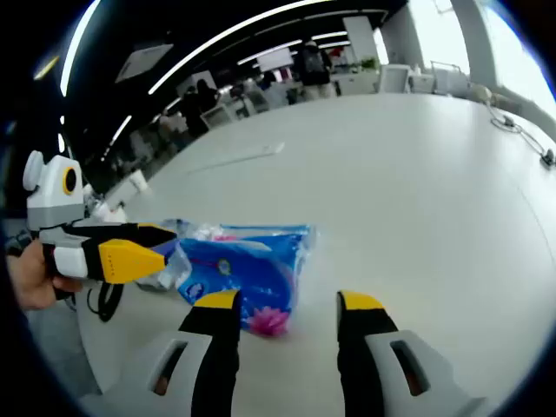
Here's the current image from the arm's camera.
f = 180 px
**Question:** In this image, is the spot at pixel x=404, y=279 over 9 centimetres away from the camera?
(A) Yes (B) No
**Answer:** A

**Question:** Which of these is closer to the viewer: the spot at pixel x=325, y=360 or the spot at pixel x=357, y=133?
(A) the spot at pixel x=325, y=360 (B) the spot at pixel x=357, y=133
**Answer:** A

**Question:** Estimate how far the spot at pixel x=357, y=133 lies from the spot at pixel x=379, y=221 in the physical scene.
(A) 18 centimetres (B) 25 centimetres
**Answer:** B

